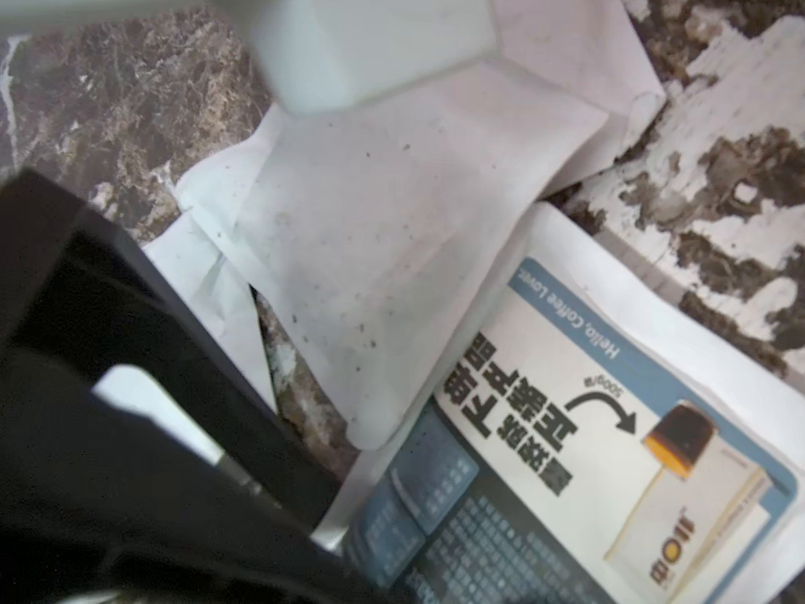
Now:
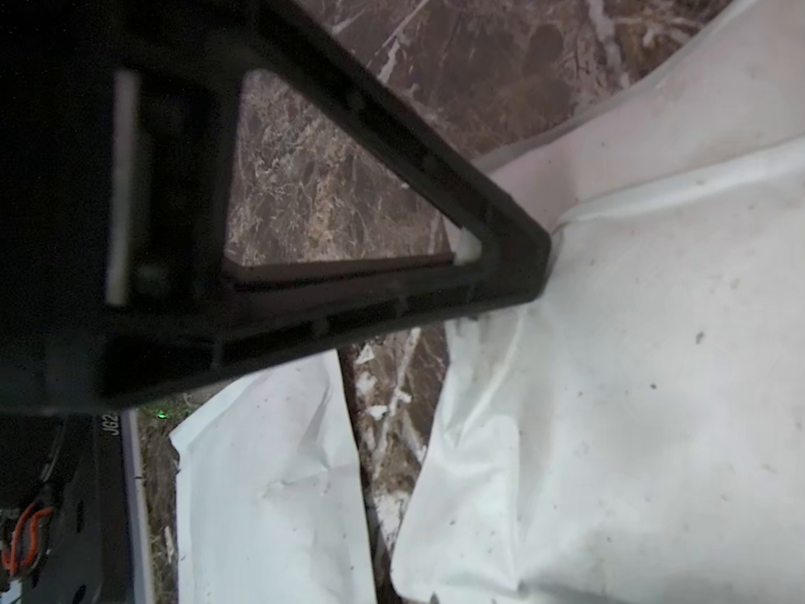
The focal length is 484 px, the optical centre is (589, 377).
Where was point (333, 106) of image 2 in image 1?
moved
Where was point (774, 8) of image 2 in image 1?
out of view
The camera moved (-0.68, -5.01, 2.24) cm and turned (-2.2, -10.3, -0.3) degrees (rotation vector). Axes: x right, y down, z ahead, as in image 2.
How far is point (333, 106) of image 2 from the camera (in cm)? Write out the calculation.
Match in image 1: it moved, so can't triangulate
Estimated depth ≈ 6.9 cm
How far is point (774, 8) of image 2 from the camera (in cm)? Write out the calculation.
Match in image 1: out of view, so can't triangulate
Estimated depth ≈ 11.2 cm
